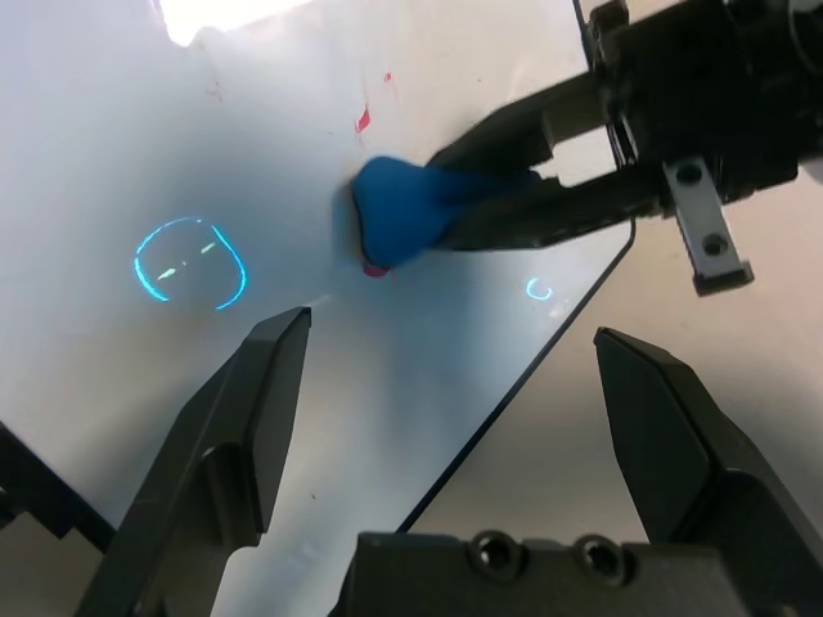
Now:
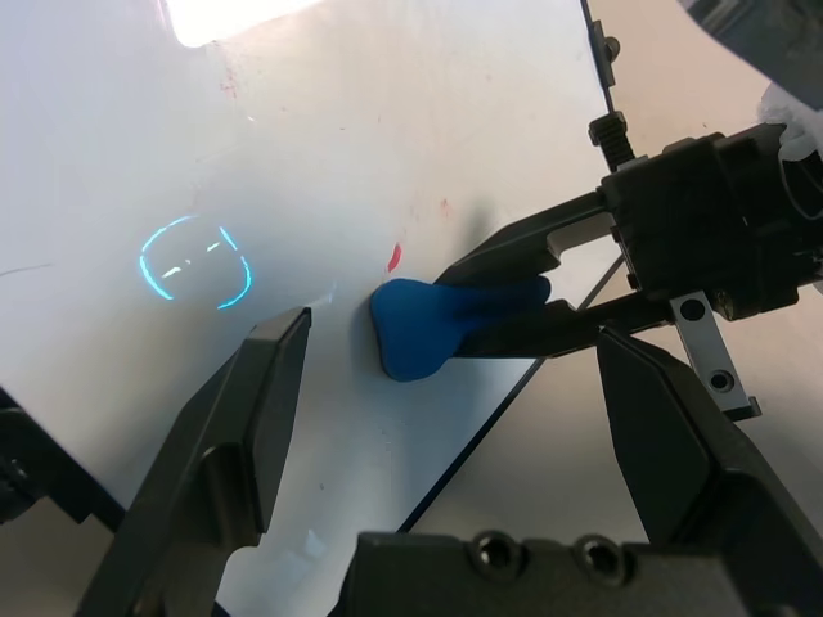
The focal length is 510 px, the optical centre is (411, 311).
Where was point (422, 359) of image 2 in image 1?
moved
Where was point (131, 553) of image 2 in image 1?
on the gripper
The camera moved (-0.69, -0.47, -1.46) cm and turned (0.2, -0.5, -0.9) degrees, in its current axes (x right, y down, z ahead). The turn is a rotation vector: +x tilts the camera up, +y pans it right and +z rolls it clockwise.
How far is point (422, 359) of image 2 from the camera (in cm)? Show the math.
Match in image 1: it moved, so can't triangulate
Estimated depth ≈ 20.7 cm
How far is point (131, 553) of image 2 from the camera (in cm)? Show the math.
Match in image 1: it moves with the camera, so can't triangulate
Estimated depth ≈ 6.2 cm
